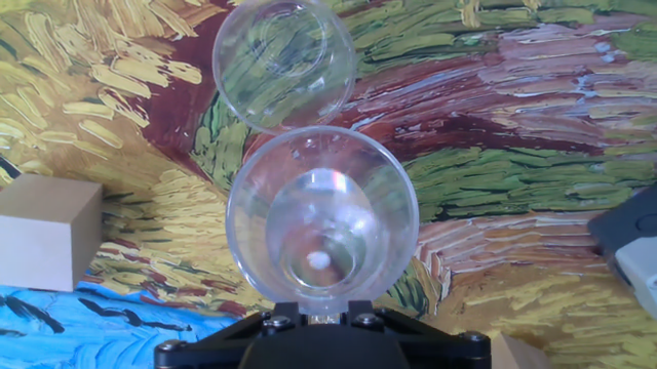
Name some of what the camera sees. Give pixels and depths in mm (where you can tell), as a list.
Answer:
- larger cup [320, 217]
- smaller cup [284, 62]: 332 mm
- wooden block [46, 231]: 312 mm
- water [320, 259]
- cloth [534, 113]: 364 mm

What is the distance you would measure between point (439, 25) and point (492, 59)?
0.05 metres

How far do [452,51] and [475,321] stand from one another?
10.48 inches

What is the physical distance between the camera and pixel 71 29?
1.025 ft

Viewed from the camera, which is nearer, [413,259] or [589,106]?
[589,106]

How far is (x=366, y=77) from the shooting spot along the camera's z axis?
0.34 meters

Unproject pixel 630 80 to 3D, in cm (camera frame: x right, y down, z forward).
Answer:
(22.9, -7.6, 35.7)

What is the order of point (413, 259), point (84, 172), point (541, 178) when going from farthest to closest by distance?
point (413, 259) → point (541, 178) → point (84, 172)

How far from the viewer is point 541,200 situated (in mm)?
399

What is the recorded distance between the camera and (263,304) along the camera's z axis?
0.42m

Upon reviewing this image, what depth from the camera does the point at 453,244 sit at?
413 mm

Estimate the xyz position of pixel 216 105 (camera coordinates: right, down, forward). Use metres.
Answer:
(-0.085, -0.055, 0.342)

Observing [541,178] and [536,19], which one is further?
[541,178]

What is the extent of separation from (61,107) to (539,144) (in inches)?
14.37

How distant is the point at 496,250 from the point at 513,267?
0.096 feet

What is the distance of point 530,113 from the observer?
363mm

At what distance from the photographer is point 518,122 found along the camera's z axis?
36.6 cm

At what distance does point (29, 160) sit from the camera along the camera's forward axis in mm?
351
